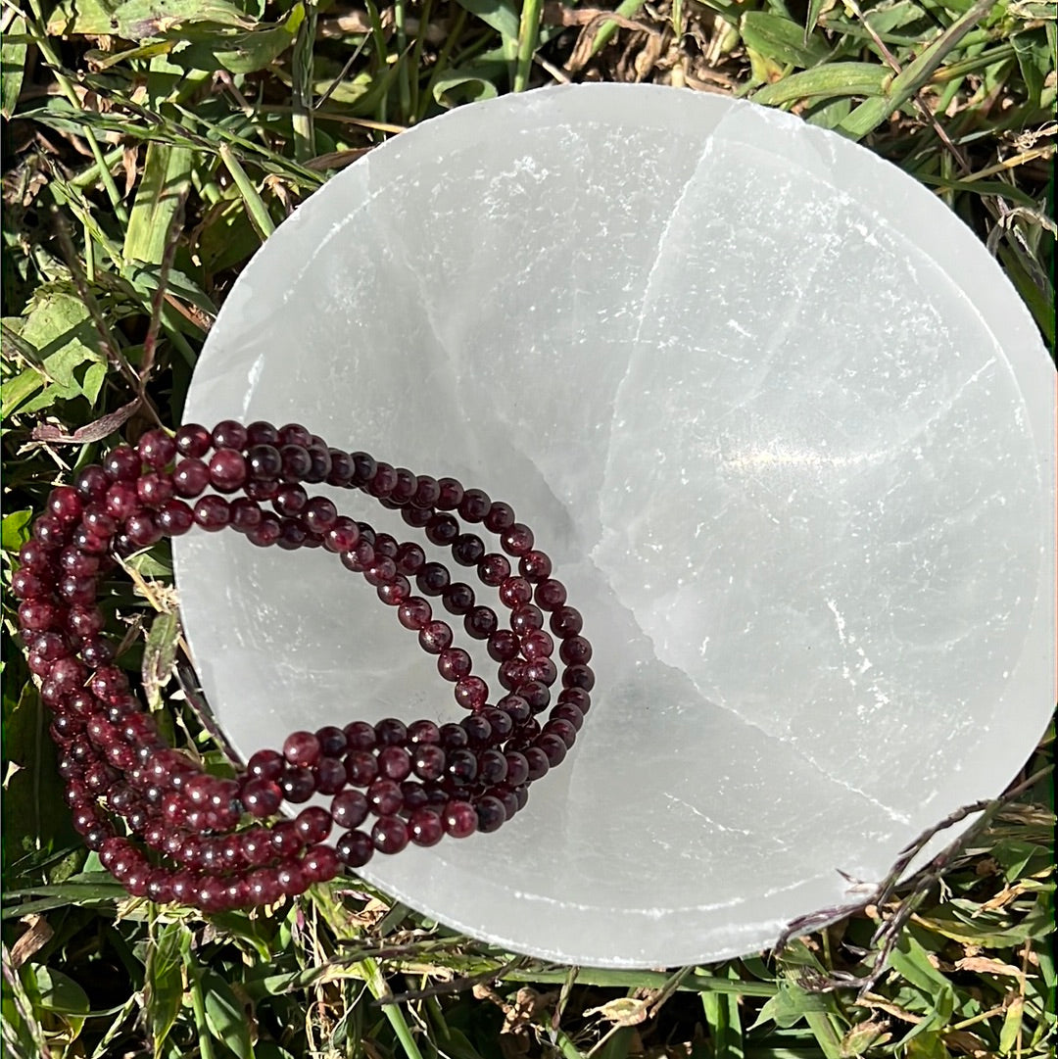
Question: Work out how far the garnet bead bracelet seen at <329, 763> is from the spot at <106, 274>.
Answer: 8.2 centimetres

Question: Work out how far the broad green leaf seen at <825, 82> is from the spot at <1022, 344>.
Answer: 5.4 centimetres

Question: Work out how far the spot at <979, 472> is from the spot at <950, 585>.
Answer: 1.5 centimetres

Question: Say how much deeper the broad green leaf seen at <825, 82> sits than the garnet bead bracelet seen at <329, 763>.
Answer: 4.7 centimetres

